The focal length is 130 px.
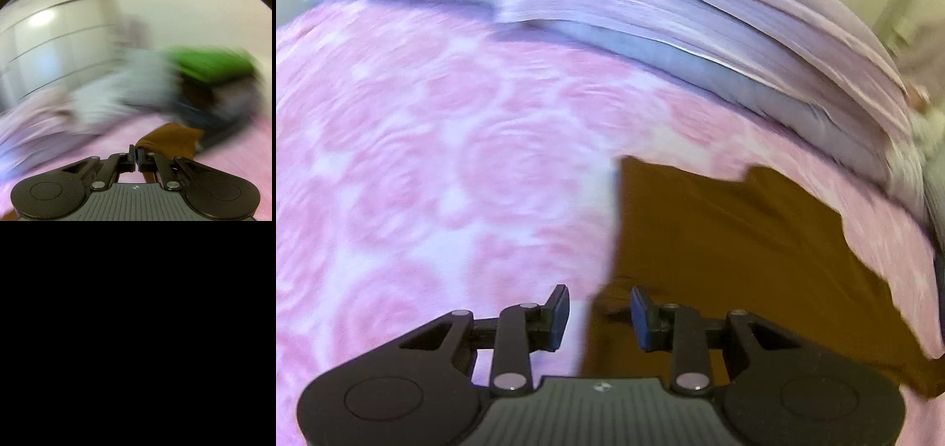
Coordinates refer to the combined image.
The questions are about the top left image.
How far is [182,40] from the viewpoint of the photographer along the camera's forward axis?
0.854 m

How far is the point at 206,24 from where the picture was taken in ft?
1.853

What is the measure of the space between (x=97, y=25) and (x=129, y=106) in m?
1.764

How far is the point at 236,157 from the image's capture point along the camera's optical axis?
250 mm

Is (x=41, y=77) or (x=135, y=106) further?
(x=41, y=77)

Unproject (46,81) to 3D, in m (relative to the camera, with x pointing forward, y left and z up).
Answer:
(1.528, 1.289, 0.533)

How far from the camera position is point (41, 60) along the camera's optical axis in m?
1.381

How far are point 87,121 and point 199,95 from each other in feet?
1.409

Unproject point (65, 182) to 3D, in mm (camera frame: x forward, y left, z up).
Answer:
(53, 35, -35)

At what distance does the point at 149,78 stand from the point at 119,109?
0.668ft

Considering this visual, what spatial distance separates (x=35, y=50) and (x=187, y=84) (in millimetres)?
2060

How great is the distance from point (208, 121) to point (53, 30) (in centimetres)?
214.8

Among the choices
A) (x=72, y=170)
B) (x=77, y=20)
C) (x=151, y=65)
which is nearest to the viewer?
(x=72, y=170)

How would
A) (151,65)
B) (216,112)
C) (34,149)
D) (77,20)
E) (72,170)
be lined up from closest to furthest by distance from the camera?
1. (72,170)
2. (216,112)
3. (34,149)
4. (151,65)
5. (77,20)

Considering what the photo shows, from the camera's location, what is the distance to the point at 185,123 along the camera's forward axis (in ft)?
1.204

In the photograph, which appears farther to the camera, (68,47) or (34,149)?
(68,47)

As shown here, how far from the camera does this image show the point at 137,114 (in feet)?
1.933

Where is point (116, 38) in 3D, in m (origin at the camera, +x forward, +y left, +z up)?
(1.695, 0.233, 1.239)

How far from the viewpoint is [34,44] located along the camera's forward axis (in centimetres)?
122.9

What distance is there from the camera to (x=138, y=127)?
0.504 metres

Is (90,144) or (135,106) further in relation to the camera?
(135,106)

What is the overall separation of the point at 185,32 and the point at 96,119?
3.088 feet

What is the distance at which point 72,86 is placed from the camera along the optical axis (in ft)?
5.708
